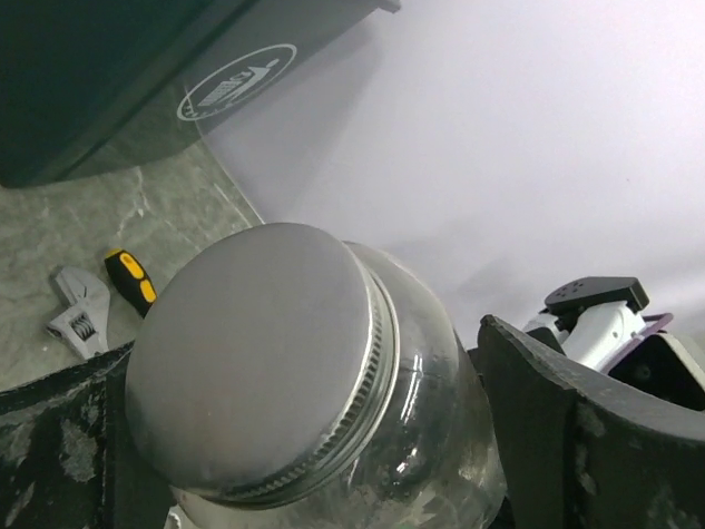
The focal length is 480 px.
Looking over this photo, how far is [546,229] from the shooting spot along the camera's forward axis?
68.5cm

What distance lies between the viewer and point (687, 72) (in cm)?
56.4

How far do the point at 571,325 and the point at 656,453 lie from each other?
492 millimetres

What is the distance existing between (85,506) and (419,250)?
2.260 feet

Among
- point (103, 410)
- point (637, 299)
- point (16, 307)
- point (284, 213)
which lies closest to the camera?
point (103, 410)

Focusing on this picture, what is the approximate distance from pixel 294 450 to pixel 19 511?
0.040 meters

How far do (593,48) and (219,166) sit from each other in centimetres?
52.6

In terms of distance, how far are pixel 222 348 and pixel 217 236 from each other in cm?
56.2

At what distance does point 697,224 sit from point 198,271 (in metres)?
0.722

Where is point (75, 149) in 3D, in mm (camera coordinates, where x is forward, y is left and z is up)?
(409, 235, 97)

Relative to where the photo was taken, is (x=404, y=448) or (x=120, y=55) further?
(x=120, y=55)

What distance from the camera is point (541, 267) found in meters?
0.710

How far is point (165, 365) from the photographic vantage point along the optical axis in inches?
3.98

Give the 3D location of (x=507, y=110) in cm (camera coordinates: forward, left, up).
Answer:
(63.4, -20.6, 20.4)

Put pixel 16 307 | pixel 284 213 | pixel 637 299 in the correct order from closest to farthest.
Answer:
pixel 16 307 → pixel 637 299 → pixel 284 213

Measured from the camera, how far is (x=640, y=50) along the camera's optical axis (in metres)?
0.566

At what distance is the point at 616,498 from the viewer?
2.71 inches

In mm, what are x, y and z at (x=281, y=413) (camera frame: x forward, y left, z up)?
(87, 13, -27)

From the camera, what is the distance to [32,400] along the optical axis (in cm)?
8.0

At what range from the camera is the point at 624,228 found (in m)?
0.658

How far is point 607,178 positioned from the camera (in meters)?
0.635

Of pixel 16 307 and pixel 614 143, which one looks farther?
pixel 614 143
